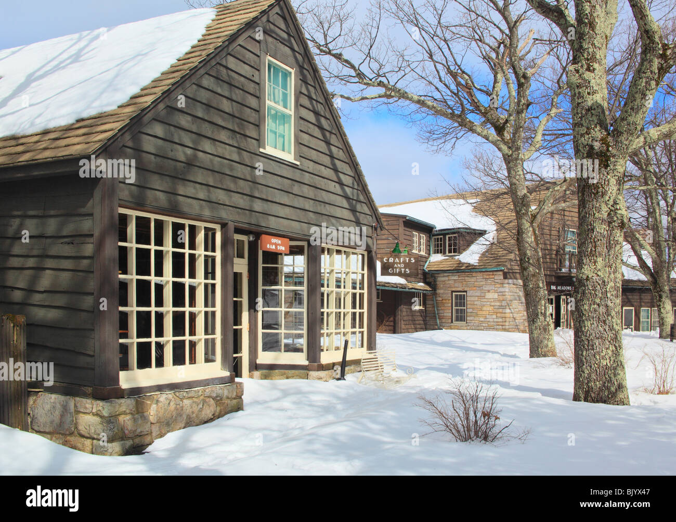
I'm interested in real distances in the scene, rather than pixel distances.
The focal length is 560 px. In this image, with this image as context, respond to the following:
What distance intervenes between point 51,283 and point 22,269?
1.86 feet

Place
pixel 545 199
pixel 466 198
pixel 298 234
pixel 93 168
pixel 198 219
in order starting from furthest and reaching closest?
1. pixel 466 198
2. pixel 545 199
3. pixel 298 234
4. pixel 198 219
5. pixel 93 168

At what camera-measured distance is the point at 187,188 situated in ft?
26.0

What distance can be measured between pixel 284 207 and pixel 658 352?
1231 centimetres

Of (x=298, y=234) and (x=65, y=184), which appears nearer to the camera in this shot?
(x=65, y=184)

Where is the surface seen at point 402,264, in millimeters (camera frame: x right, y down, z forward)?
(3172, 153, 27234)

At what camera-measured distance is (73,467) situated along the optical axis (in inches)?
226

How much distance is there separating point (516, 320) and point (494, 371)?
13.7 metres

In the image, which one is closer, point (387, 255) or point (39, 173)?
point (39, 173)

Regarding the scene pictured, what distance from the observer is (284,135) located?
34.4 feet

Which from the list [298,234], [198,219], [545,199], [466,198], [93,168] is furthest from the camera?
[466,198]

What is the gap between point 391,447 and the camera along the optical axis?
19.1 feet

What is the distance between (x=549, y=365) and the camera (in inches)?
538

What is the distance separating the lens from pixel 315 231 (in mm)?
11109

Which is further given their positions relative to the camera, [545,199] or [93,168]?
[545,199]

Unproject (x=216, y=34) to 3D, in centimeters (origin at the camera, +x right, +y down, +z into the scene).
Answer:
(-198, -371, 909)

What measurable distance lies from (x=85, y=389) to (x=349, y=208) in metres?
7.12

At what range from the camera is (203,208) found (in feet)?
26.8

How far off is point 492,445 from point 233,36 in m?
7.14

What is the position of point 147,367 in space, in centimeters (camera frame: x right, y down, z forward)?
(-300, 167, 876)

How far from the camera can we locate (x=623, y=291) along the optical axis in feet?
105

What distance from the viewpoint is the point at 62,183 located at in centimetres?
681

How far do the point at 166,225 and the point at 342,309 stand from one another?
17.2 feet
